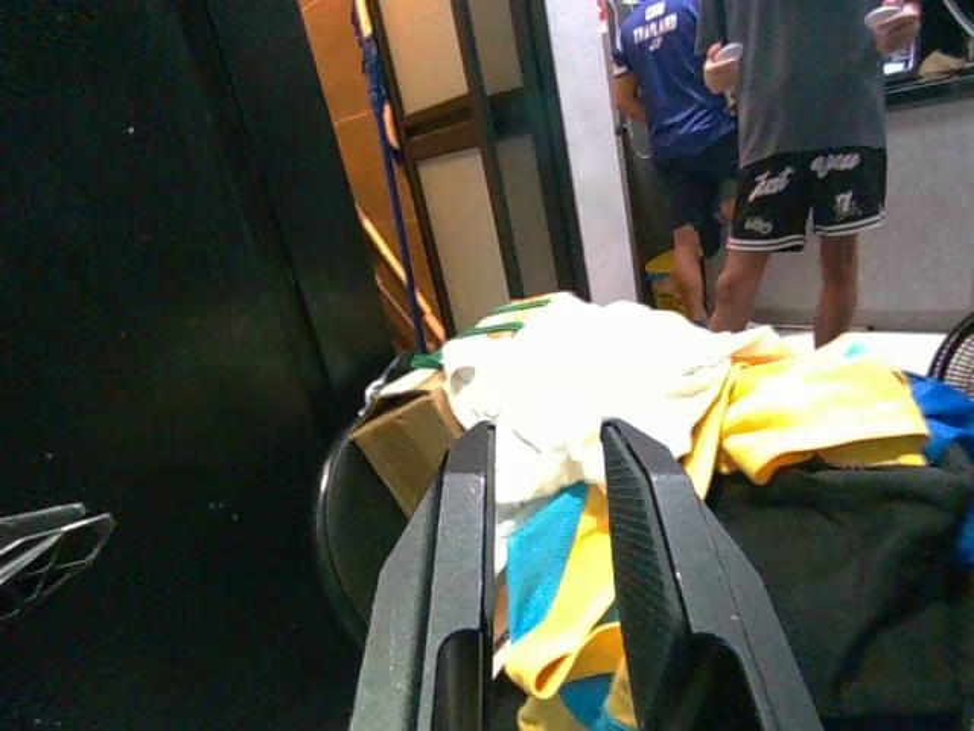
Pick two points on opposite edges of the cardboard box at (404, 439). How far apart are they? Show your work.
Actual size: about 8.9 cm
Opposite edges: (381, 477), (442, 381)
Apparent size = sqrt((442 - 381)^2 + (477 - 381)^2) = 114 px
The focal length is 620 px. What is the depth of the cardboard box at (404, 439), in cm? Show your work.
Distance = focal length * actual size / apparent size = 620 * 8.9 / 114 = 48.4 cm
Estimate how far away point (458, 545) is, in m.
0.077
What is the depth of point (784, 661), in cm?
6.5
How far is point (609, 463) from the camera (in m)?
0.105
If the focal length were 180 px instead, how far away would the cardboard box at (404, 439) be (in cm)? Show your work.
Distance = focal length * actual size / apparent size = 180 * 8.9 / 114 = 14.1 cm
